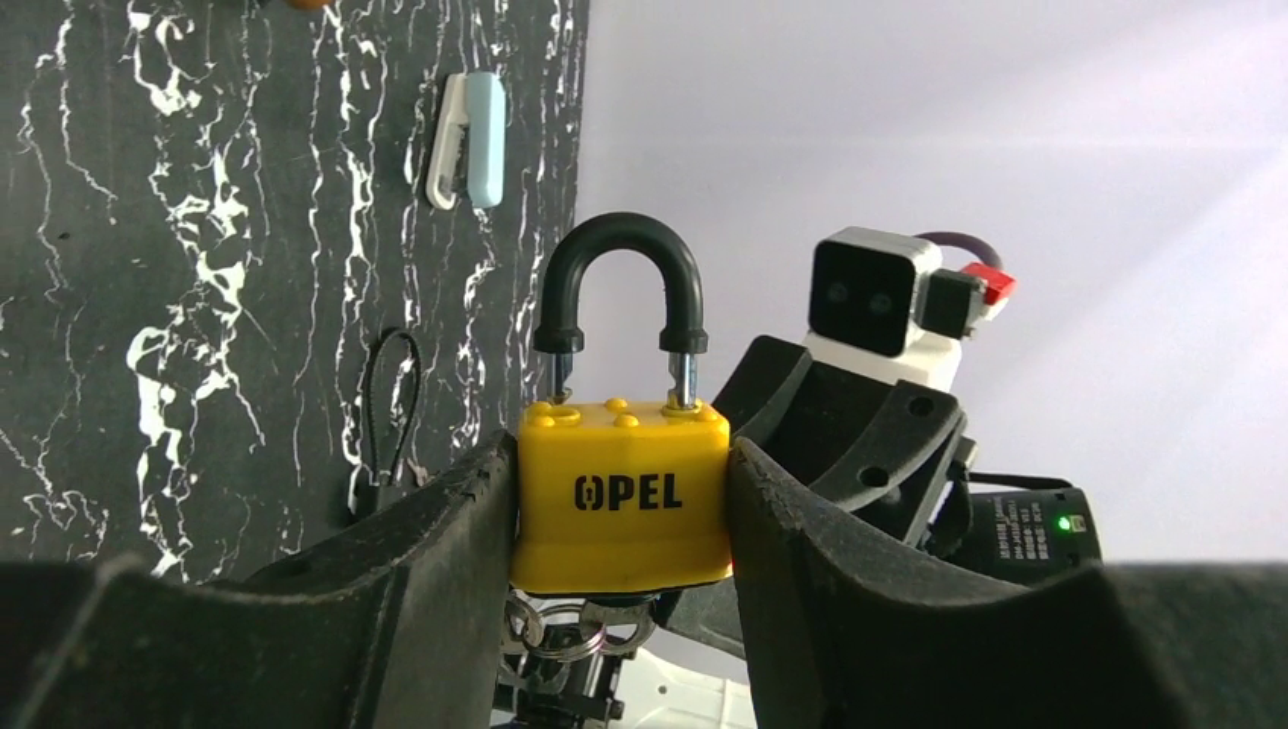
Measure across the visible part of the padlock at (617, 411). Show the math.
Physical size ≈ 7.6 cm
Edge pixels: (613, 213), (621, 594)
Apparent size = √((621 − 613)² + (594 − 213)²) = 381 px
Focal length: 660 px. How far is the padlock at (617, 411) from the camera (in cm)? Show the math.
Depth = focal length × physical size / apparent size = 660 × 7.6 / 381 = 13.2 cm
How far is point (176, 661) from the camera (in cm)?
4.0
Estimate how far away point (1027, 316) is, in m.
0.695
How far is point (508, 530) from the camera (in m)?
0.123
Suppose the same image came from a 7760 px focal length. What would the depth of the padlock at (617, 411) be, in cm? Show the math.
Depth = focal length × physical size / apparent size = 7760 × 7.6 / 381 = 154.8 cm
